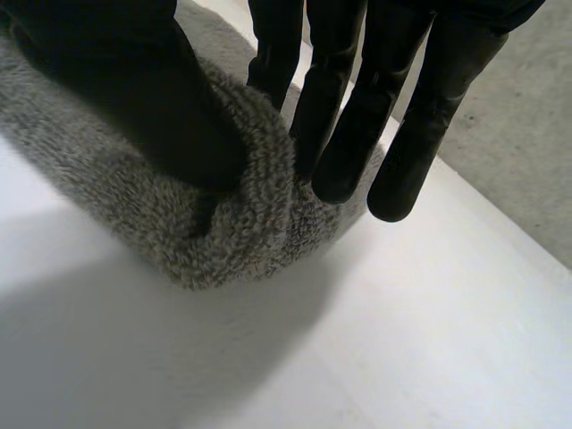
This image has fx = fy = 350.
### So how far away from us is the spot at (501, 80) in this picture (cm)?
Close to 52.8cm.

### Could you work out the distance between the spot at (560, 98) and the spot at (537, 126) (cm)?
I get 4.4cm.

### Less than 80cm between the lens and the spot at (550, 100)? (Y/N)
Y

